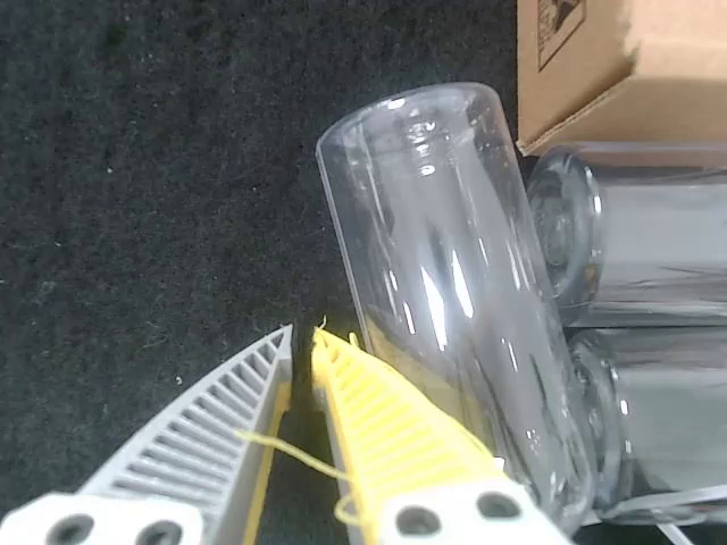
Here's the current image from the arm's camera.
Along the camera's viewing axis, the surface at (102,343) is 13.2 centimeters out.
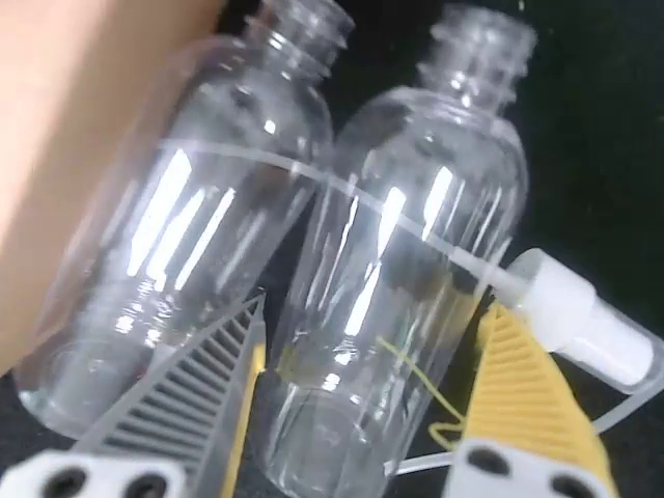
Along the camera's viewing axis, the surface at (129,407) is 8.7 centimeters out.
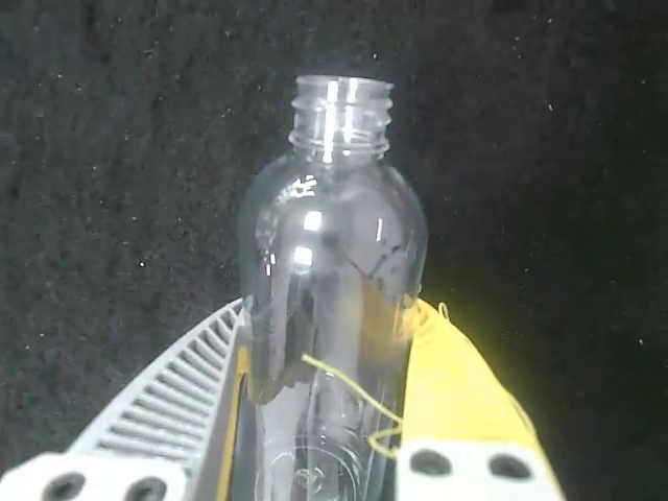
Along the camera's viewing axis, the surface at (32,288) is 15.2 centimeters out.
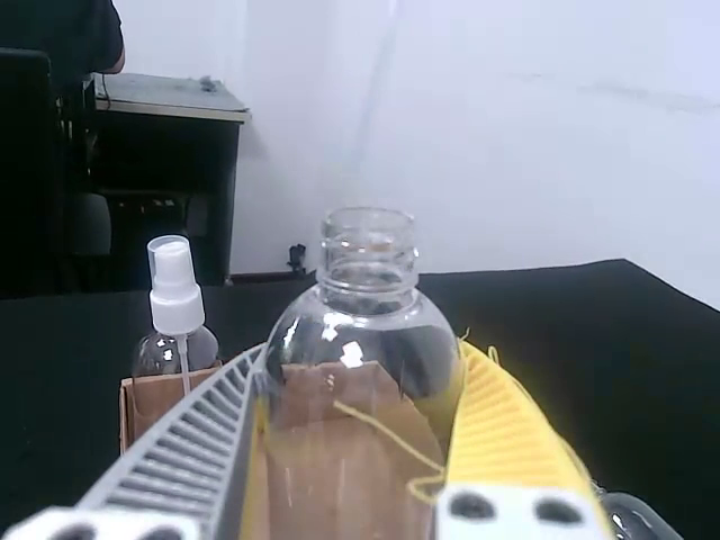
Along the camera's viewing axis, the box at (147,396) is 26.0 centimeters out.
